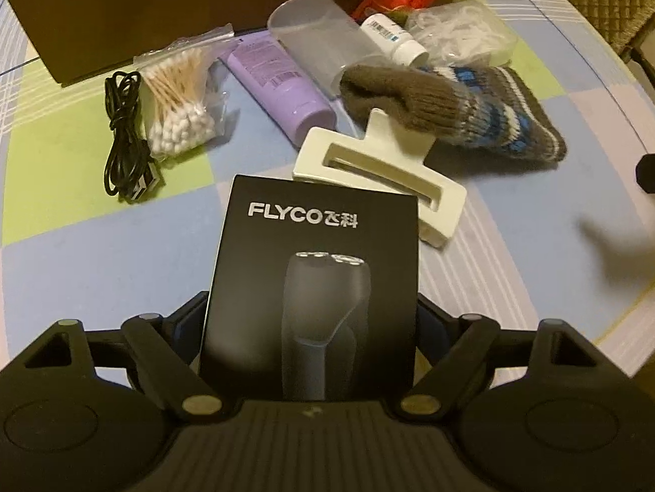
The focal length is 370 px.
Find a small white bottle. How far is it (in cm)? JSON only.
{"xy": [394, 38], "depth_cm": 22.3}
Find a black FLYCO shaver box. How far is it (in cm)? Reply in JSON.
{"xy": [317, 286], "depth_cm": 11.5}
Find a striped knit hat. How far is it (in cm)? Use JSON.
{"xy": [452, 115], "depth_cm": 15.2}
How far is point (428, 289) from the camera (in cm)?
18.1
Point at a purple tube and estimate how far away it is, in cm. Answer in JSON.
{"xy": [282, 85], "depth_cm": 19.7}
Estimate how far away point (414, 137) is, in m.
0.176
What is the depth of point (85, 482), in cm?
3.5
